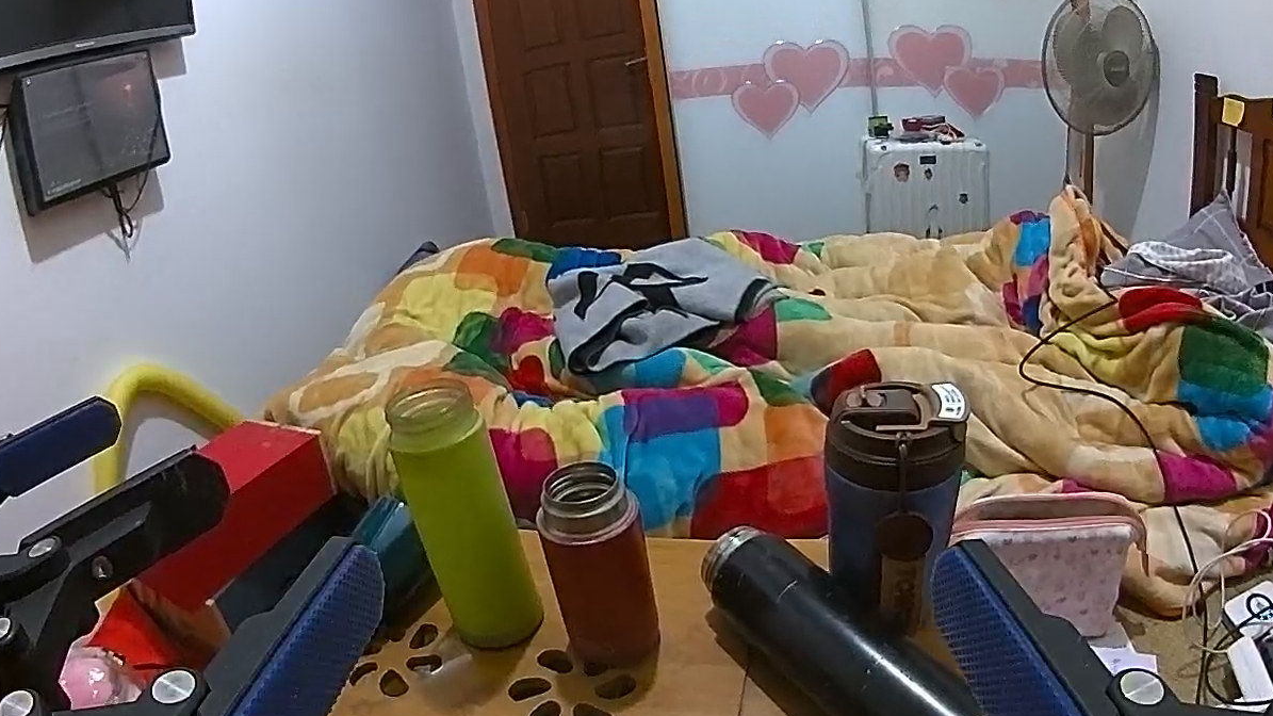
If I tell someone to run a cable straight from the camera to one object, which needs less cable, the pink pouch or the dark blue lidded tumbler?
the dark blue lidded tumbler
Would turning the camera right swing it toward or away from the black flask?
toward
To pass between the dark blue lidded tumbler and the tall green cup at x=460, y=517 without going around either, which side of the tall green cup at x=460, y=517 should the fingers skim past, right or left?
right
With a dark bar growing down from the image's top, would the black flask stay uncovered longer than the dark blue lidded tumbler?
yes
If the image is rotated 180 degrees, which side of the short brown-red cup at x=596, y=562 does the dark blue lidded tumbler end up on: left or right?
left
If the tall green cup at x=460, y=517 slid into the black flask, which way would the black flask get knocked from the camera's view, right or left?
right
